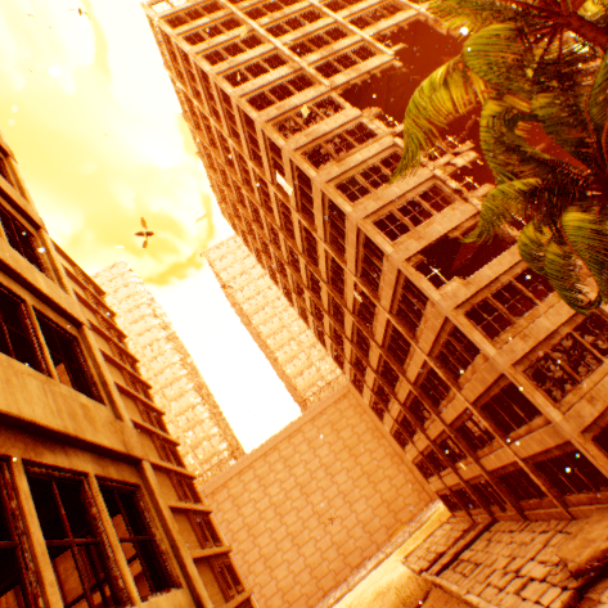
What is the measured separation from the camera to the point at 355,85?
2544 centimetres

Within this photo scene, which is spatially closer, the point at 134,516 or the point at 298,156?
the point at 134,516

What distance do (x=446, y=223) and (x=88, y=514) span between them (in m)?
17.8

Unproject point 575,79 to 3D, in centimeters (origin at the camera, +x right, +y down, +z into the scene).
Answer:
(551, -458, 790)

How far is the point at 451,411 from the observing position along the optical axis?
2257 centimetres

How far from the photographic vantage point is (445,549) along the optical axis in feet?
99.4

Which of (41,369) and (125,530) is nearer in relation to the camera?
(41,369)

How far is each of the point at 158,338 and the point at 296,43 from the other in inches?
2456

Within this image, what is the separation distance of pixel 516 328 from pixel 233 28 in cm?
2957

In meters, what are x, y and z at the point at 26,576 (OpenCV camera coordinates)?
(-2.23, 2.18, 3.55)

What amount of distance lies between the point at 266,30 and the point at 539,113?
2695 cm

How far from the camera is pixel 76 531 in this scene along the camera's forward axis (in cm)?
658

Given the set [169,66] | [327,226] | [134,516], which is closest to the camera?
[134,516]

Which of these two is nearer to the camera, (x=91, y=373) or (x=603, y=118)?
(x=603, y=118)

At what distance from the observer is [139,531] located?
21.3 feet

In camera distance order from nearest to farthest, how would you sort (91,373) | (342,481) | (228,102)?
1. (91,373)
2. (228,102)
3. (342,481)

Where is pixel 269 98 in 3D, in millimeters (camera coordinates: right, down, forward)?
(-2095, -12663, 24439)

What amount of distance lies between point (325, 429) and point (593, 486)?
150ft

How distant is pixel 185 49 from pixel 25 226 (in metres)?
24.4

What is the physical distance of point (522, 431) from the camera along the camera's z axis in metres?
17.3

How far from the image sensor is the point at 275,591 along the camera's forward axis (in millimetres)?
51150

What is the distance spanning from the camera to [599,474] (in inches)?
710

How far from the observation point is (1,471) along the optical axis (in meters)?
3.97
